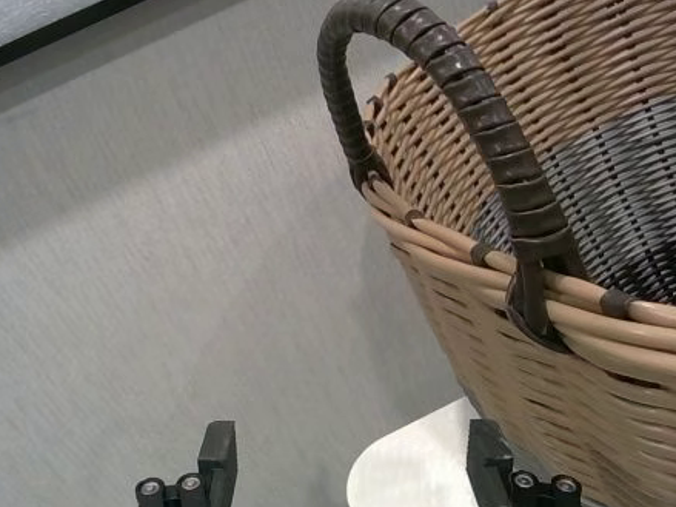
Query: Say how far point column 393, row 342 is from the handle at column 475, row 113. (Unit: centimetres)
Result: 50.1 centimeters
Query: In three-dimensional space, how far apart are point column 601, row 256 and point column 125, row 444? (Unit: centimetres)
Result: It comes to 46.4 centimeters.
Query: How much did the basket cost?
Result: I can't tell from the photo.
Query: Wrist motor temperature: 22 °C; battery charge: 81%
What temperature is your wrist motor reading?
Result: My wrist motor is reading 22 °C.
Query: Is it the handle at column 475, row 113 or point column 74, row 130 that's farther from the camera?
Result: Point column 74, row 130 is the farther one.
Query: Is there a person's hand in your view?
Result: No, there isn't.
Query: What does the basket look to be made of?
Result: It looks like woven wicker or a similar rattan-like material.
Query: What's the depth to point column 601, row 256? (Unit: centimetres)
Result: It's 49.1 centimeters away.
